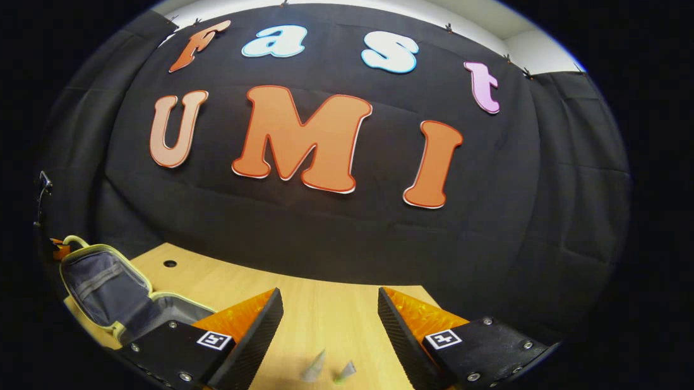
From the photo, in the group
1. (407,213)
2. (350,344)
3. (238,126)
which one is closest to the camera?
(350,344)

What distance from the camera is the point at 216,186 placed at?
511 millimetres

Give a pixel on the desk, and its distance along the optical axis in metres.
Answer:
(326, 309), 0.504 metres

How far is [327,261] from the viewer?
61.2cm

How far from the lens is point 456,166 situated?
1.904 feet

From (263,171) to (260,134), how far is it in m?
0.12

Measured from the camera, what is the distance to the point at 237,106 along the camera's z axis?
0.48 metres

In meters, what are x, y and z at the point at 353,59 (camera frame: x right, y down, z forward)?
(0.034, -0.475, 0.490)

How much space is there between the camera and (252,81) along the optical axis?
18.60 inches

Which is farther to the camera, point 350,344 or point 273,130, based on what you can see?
point 273,130

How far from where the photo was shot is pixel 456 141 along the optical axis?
0.56 meters

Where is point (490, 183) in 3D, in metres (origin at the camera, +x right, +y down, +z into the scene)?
(0.527, -0.050, 0.605)

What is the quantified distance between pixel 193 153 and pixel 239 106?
21.9 cm

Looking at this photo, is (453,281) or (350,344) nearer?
(350,344)

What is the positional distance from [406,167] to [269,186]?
38.9 cm

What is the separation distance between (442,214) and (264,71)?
758 millimetres

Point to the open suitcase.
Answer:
(105, 287)

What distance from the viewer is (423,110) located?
0.53 metres

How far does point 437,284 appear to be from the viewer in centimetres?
66.5
